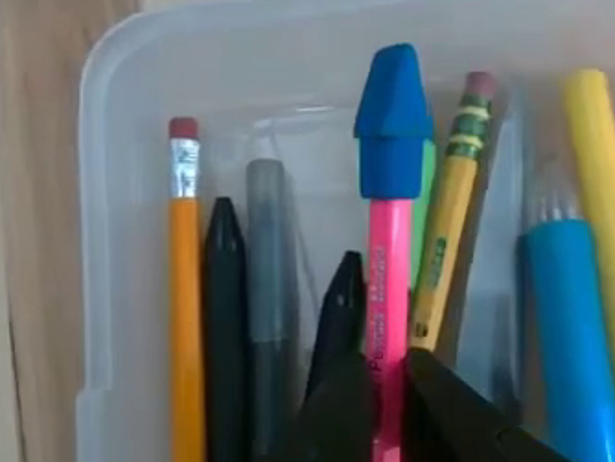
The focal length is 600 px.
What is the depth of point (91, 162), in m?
0.149
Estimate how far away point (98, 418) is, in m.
0.146
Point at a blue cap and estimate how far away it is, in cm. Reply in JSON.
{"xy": [394, 124], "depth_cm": 8.7}
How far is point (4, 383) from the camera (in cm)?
15.0
